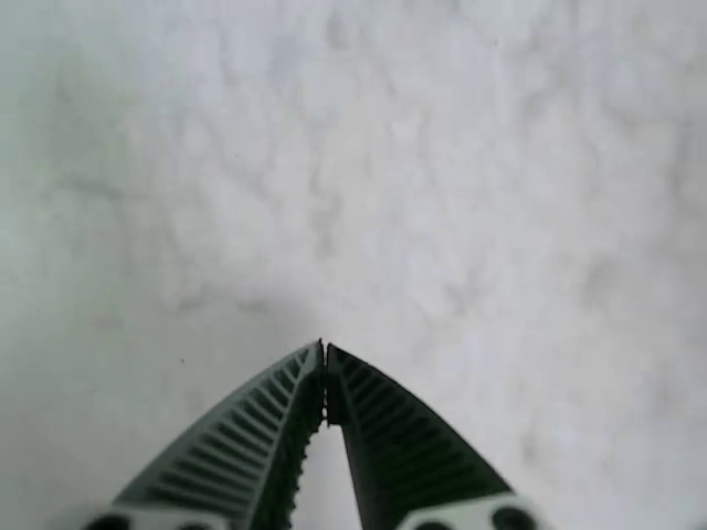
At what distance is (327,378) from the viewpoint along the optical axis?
120 millimetres

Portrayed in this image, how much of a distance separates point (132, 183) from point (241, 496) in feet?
0.36

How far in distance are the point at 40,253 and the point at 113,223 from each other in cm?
2.8

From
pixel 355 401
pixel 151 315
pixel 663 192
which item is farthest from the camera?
pixel 151 315

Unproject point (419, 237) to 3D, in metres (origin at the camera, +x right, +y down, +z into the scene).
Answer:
(0.019, -0.008, 0.143)

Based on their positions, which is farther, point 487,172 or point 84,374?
point 84,374

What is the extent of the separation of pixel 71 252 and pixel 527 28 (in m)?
0.15

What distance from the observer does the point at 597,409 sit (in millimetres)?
138

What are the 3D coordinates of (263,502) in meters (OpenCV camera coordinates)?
(-0.014, 0.038, 0.080)

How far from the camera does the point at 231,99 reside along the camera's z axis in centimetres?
14.9

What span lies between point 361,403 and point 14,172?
0.459 feet

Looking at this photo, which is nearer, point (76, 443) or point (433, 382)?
point (433, 382)

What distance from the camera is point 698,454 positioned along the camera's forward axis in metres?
0.13

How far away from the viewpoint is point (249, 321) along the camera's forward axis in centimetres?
15.3

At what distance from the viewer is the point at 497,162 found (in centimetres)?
13.7

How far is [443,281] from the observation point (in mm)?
142

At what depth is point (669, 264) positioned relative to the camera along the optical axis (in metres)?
0.13

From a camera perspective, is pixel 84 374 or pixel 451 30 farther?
pixel 84 374

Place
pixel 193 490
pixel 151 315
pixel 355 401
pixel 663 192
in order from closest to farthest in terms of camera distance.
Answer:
pixel 193 490 < pixel 355 401 < pixel 663 192 < pixel 151 315

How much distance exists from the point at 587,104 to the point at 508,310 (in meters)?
0.06

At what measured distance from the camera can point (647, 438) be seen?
0.14 meters

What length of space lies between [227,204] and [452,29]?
8.1 centimetres

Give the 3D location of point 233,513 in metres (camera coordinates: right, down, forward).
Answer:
(-0.018, 0.038, 0.077)
